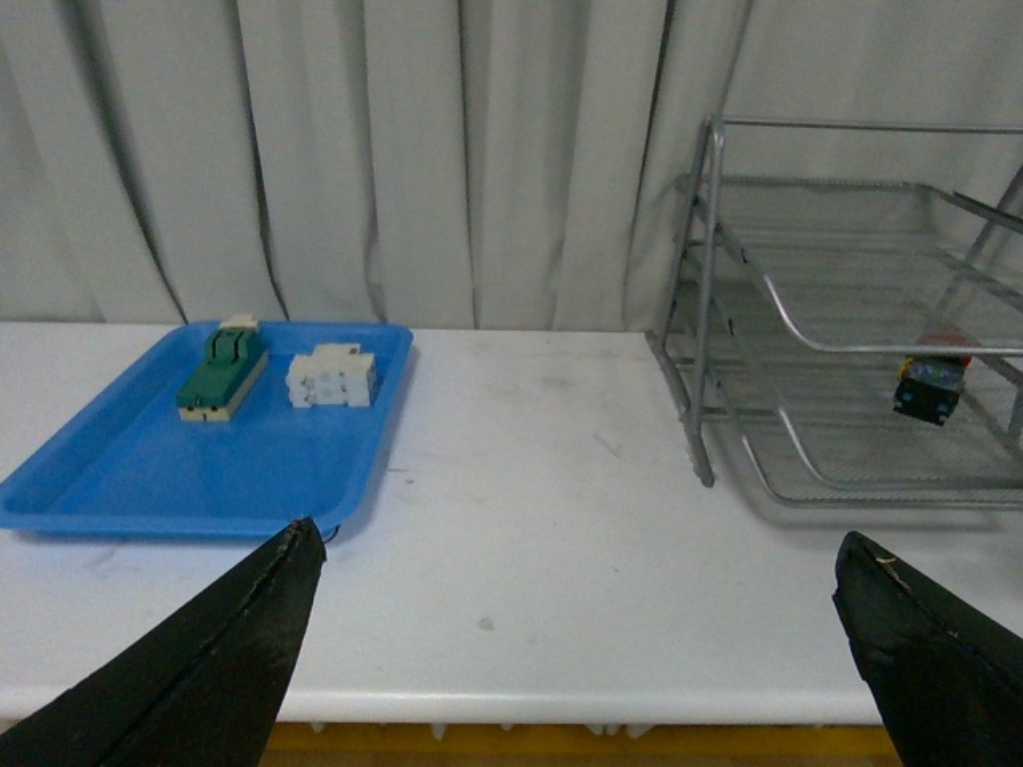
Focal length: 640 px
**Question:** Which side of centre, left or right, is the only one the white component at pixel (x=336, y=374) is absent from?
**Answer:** right

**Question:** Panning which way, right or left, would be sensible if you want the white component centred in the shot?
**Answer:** left

